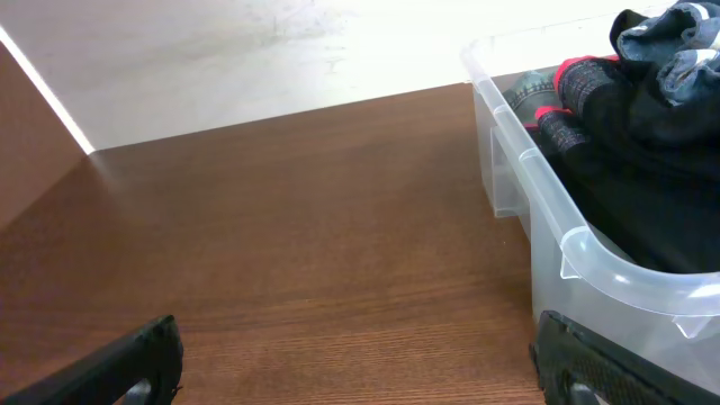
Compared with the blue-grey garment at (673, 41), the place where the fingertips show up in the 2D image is lower.
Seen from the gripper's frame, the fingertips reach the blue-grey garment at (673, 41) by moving 18.2 cm to the right, 6.4 cm up and 16.1 cm forward.
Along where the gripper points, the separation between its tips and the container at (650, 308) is 1.8 cm.
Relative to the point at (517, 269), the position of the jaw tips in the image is lower.
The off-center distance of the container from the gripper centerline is 9.2 cm to the right.
